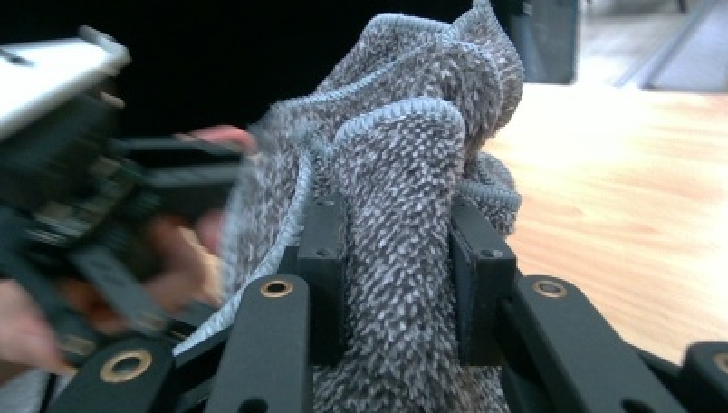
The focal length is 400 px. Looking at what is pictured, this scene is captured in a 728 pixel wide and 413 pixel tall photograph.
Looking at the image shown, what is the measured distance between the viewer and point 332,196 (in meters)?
0.095

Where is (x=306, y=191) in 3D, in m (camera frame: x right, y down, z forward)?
(-0.015, -0.004, 0.105)

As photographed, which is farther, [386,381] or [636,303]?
[636,303]

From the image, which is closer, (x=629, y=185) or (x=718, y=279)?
(x=718, y=279)

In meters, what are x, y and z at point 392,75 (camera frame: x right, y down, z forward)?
(0.008, -0.037, 0.110)

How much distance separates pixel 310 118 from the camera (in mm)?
118

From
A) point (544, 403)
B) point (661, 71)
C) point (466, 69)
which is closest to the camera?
point (544, 403)

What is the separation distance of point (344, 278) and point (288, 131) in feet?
0.188

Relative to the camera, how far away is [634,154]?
35.8 centimetres

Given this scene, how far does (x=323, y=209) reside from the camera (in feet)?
0.292

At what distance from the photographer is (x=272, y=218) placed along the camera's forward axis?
0.111m

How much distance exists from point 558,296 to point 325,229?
0.147ft

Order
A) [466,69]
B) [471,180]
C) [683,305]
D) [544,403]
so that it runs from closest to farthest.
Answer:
[544,403]
[466,69]
[471,180]
[683,305]

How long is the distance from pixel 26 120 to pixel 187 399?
12.7 centimetres

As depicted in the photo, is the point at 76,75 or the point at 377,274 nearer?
the point at 377,274

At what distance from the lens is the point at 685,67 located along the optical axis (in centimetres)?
156.4

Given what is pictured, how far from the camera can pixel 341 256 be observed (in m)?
0.076

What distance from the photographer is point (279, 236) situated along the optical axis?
0.338 ft

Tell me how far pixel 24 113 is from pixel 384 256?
0.134 m

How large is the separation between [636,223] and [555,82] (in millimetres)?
1726

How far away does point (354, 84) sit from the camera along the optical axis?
0.122 meters

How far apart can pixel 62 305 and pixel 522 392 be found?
14.8cm

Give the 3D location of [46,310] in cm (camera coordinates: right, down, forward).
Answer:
(-10.9, 3.6, 13.3)
